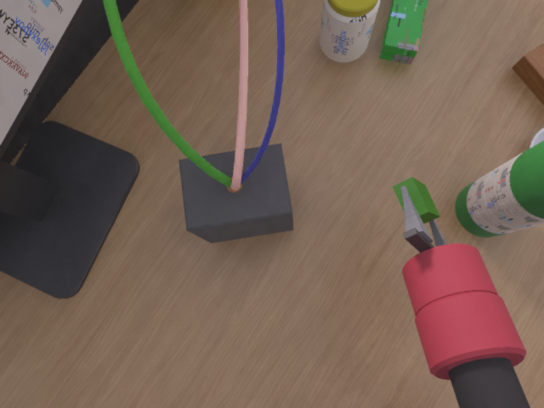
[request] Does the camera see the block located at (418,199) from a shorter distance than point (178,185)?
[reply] yes
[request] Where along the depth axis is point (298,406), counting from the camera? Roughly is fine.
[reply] 54 cm
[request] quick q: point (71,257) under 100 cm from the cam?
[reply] yes
